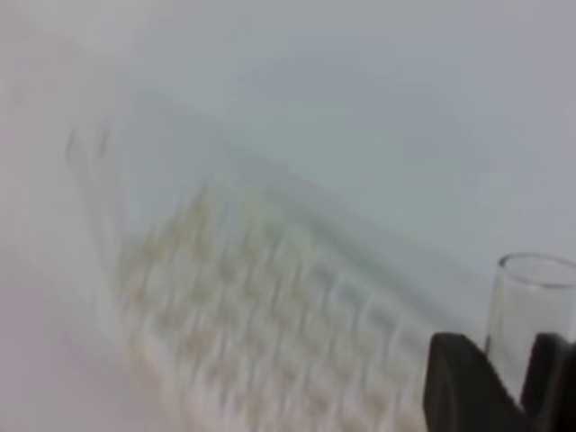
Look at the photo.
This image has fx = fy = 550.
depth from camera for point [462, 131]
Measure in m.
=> around 0.381 metres
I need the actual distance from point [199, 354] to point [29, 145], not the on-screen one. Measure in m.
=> around 0.289 metres
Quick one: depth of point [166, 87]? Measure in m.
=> around 0.508 metres
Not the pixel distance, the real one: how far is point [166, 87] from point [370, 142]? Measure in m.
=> around 0.209 metres
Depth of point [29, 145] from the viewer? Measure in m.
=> around 0.466 metres
